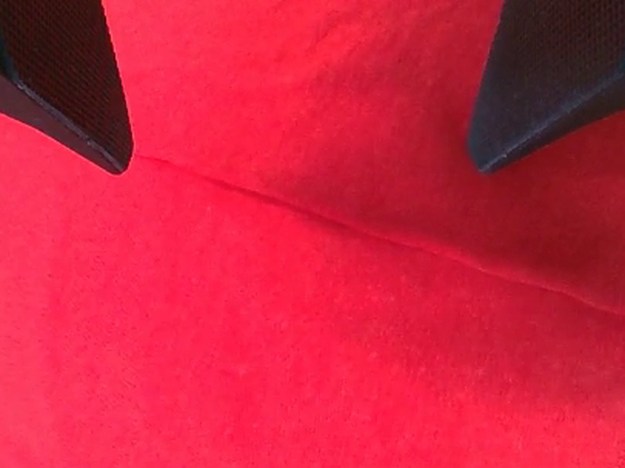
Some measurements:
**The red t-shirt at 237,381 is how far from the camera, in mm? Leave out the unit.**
177

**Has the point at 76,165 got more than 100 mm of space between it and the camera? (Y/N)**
Y

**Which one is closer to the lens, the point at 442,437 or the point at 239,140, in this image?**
point at 442,437

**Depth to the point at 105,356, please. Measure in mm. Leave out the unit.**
203

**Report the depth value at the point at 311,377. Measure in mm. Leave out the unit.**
166

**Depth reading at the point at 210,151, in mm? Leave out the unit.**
197

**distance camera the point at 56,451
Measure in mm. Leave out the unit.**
206

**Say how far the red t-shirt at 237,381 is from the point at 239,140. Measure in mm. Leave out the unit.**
75

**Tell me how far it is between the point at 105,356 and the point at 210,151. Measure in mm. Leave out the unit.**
79

